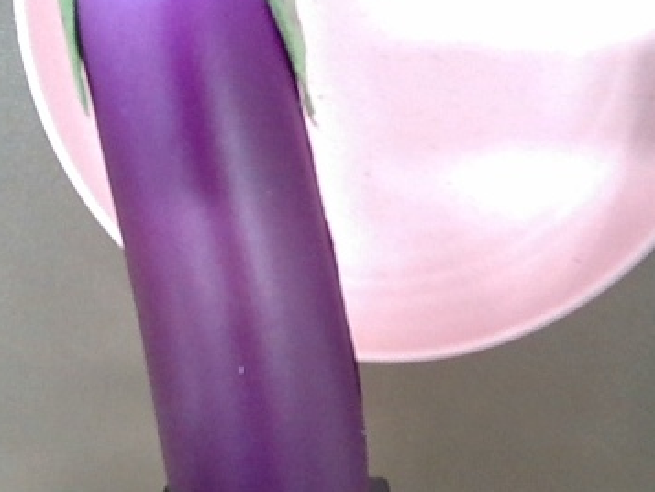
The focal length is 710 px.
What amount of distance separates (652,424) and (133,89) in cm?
21.4

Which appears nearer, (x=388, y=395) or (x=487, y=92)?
(x=487, y=92)

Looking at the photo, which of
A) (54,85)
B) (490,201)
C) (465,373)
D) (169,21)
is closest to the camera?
(169,21)

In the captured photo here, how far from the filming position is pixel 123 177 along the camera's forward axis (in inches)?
4.74

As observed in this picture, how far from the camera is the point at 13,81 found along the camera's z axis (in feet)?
0.72

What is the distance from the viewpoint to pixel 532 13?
207 mm

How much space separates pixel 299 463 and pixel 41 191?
14.6 cm

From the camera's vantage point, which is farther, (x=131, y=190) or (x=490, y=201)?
(x=490, y=201)

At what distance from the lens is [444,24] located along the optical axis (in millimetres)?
207

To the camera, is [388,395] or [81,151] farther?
[388,395]

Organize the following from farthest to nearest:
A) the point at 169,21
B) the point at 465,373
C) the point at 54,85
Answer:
the point at 465,373
the point at 54,85
the point at 169,21

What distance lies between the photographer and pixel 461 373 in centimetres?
24.1

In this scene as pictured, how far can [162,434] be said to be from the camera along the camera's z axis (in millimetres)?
131

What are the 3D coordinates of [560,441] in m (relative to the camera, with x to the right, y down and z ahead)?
(0.082, 0.069, 0.247)

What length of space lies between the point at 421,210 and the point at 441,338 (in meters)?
0.04

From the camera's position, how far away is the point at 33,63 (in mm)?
191

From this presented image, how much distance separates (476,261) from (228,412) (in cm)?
12.1

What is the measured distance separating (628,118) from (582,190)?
2.4cm

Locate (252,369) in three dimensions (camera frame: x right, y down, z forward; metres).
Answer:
(-0.013, 0.021, 0.120)

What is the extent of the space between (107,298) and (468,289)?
11.8 centimetres

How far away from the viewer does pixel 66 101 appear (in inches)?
7.84

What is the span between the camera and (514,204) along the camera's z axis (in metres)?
0.22

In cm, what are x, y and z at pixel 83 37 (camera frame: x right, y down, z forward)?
(-4.0, -3.4, 11.8)
